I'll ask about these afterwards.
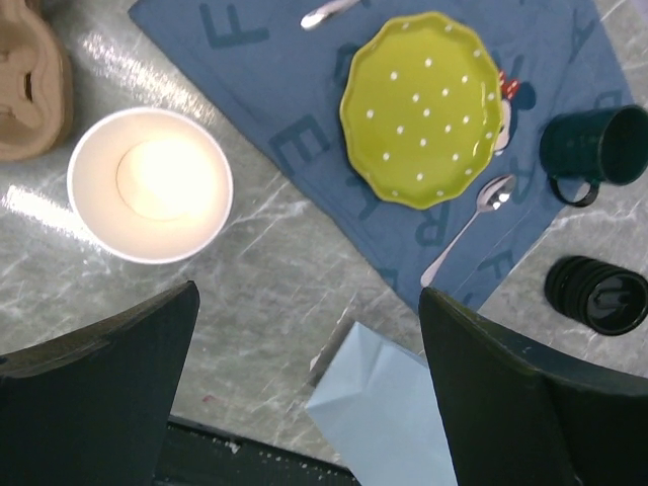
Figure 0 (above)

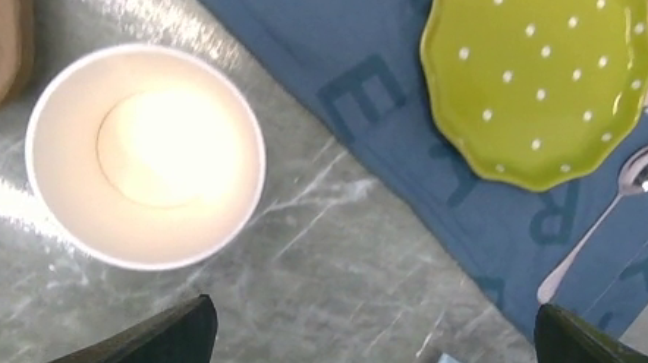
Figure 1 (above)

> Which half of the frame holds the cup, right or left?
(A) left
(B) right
(A)
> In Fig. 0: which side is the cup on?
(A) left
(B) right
(A)
